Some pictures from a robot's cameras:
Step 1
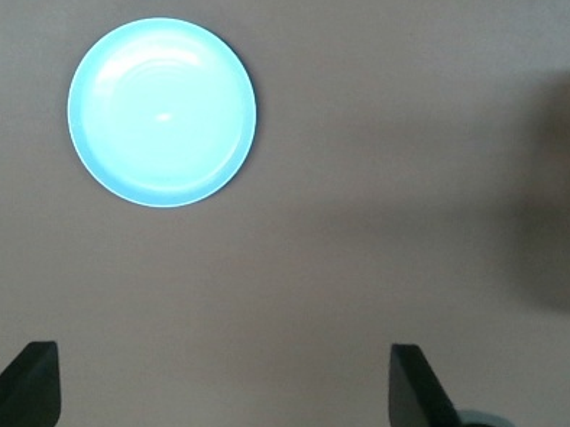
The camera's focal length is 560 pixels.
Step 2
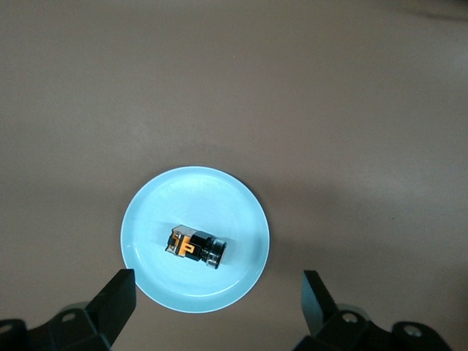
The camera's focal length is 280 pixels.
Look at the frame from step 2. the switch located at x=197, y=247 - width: 0.034 meters
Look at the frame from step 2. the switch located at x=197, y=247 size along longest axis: 0.067 meters
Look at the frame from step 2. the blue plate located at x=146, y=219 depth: 0.367 meters
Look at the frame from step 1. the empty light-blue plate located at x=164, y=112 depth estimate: 0.566 meters
